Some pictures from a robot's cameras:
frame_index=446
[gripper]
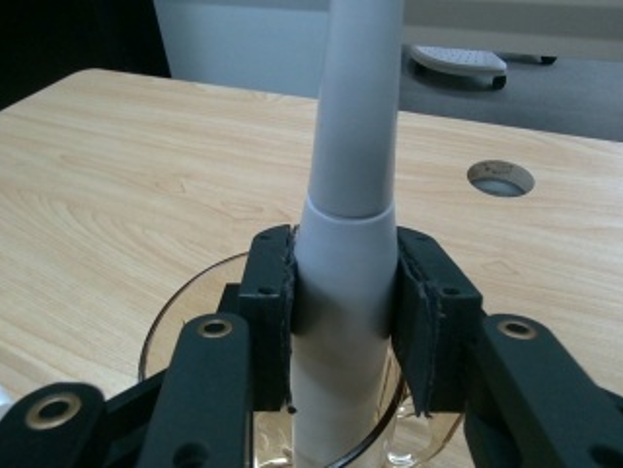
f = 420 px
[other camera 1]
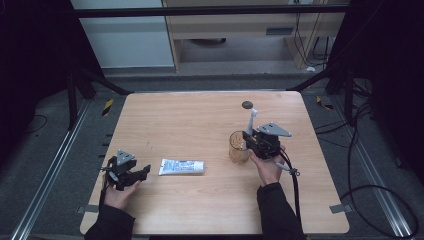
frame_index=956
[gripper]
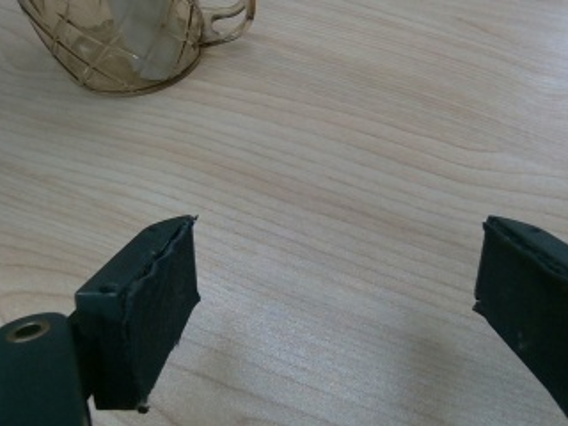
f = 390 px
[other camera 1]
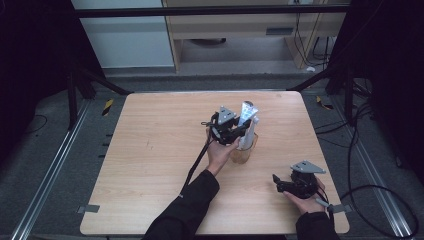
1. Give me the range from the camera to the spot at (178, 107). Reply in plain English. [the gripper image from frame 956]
17.6cm, roughly.
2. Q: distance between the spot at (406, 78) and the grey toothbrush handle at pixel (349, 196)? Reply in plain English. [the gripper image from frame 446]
185.4cm
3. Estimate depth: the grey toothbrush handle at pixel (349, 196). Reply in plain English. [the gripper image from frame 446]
Around 7.9cm.
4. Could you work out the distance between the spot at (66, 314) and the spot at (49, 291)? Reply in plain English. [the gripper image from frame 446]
Best guess: 2.9cm.
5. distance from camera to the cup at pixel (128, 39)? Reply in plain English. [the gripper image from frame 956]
16.2cm.
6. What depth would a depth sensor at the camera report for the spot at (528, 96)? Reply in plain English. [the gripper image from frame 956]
Its depth is about 17.4cm.
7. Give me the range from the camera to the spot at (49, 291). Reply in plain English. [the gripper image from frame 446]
About 27.7cm.
